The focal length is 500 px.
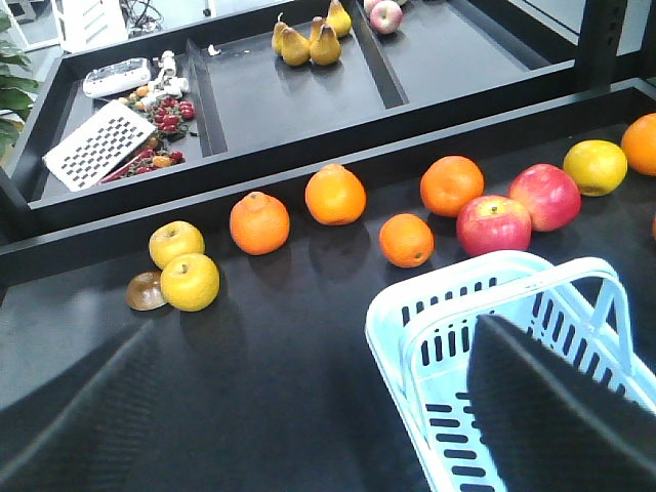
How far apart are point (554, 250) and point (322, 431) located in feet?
1.285

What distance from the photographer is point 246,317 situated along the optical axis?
27.53 inches

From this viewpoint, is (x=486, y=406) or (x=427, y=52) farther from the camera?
(x=427, y=52)

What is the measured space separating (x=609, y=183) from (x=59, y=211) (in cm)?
86.3

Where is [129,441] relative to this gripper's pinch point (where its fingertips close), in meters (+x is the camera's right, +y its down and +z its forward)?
(-0.034, 0.008, -0.029)

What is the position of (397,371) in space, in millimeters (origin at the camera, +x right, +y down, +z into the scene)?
(69, 126, 439)

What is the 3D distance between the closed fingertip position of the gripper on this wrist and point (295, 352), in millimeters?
542

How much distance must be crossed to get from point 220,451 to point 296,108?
741mm

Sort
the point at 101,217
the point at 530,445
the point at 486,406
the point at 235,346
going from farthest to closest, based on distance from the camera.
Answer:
the point at 101,217, the point at 235,346, the point at 486,406, the point at 530,445

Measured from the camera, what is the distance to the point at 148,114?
1.128m

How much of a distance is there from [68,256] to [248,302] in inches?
12.72

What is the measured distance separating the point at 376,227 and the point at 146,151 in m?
0.515

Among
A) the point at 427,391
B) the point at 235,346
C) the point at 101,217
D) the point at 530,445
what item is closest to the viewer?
the point at 530,445

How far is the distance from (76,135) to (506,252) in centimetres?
94.7

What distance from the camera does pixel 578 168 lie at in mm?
725

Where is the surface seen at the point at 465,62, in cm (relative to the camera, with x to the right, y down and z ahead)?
(32.7, -35.9, 112.1)

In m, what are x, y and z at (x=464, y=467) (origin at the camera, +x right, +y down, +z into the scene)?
(0.147, 0.242, 0.512)

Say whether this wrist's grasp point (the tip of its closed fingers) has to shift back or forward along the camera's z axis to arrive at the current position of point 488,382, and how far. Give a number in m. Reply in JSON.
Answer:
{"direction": "back", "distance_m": 0.019}

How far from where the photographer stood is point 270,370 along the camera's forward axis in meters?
0.631

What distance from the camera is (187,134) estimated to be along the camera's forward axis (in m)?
1.098

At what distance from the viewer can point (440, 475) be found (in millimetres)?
374

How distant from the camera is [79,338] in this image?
0.724m

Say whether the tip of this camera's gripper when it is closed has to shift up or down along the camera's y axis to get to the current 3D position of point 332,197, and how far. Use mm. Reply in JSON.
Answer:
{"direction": "up", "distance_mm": 71}

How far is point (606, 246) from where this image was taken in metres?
0.683

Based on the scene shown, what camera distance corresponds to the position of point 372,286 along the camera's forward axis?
701mm

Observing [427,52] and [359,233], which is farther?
[427,52]
